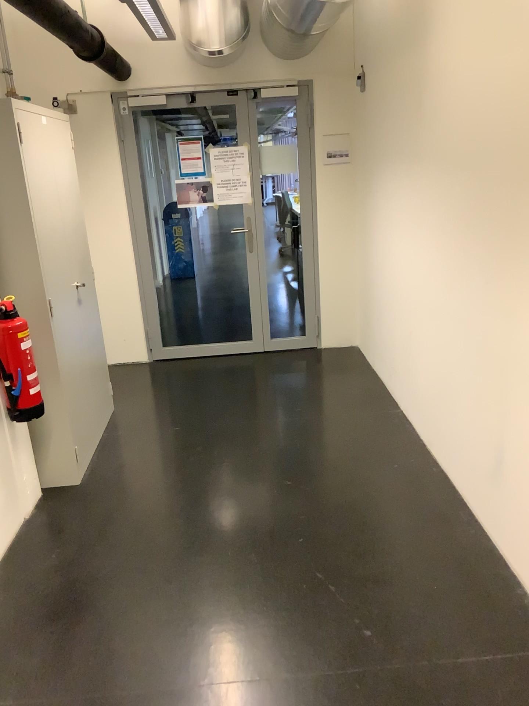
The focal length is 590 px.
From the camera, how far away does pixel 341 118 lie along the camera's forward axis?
14.3 feet

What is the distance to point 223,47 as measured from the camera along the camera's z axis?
349 centimetres

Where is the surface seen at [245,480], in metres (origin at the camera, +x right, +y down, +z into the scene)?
(-0.09, 0.70, 3.05)

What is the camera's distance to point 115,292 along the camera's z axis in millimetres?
4840

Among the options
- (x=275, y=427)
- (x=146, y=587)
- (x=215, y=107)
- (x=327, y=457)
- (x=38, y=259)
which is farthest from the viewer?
(x=215, y=107)

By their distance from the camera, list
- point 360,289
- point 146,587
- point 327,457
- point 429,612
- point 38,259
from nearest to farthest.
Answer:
point 429,612 → point 146,587 → point 38,259 → point 327,457 → point 360,289

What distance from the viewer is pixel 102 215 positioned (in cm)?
465

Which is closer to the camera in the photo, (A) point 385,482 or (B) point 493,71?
(B) point 493,71

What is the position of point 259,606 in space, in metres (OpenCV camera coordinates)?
(-0.02, 0.96, 2.16)

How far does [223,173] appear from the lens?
181 inches

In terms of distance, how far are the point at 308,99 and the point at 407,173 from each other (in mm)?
1597

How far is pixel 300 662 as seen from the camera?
1.92m

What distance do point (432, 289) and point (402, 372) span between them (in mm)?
785

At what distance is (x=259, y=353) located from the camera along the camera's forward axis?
5.00m

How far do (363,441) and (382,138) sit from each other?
1.88 meters

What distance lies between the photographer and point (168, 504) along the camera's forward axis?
2857 mm

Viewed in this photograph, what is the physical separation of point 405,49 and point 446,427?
1956 millimetres

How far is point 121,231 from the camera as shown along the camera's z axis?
4.67 m

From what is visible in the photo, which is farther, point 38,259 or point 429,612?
point 38,259

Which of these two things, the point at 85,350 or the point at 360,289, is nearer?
the point at 85,350

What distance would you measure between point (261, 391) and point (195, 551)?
1798mm

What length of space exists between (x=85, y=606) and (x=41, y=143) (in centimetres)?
215

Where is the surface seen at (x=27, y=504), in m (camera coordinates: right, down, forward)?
(-1.11, 0.75, 2.77)
